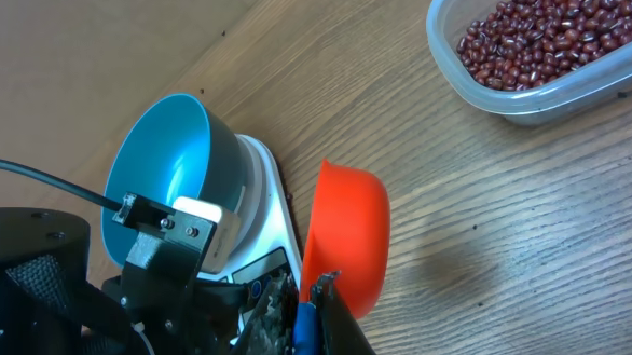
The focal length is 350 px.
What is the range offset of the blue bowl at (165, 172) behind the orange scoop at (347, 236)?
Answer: 274 mm
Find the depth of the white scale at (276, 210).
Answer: 330 mm
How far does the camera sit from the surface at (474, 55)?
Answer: 245 mm
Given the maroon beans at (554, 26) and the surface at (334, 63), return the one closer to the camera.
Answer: the maroon beans at (554, 26)
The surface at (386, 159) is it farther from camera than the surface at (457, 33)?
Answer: yes
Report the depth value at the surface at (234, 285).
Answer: 291 mm
